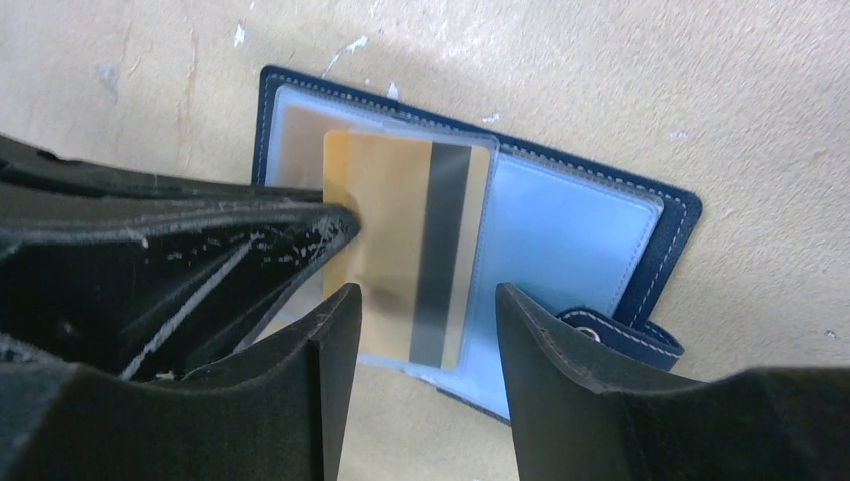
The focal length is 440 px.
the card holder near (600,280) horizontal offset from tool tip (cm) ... 5.6 to the right
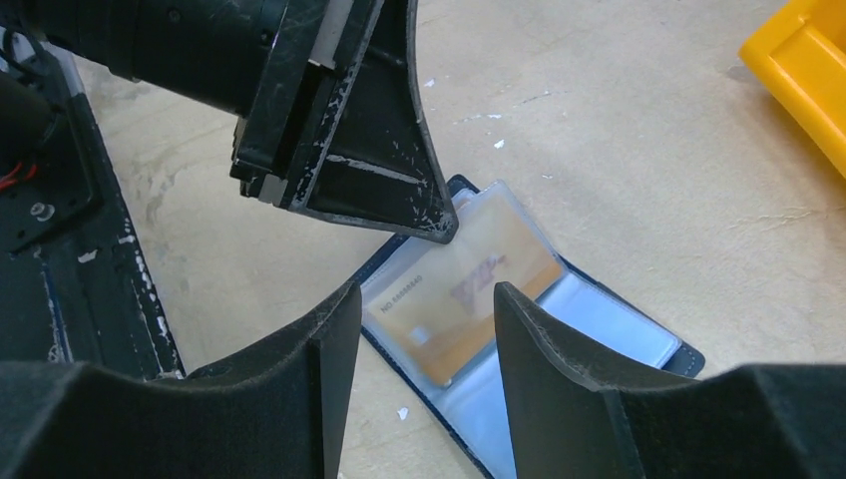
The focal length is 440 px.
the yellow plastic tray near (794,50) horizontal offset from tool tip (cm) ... 18.0 to the right
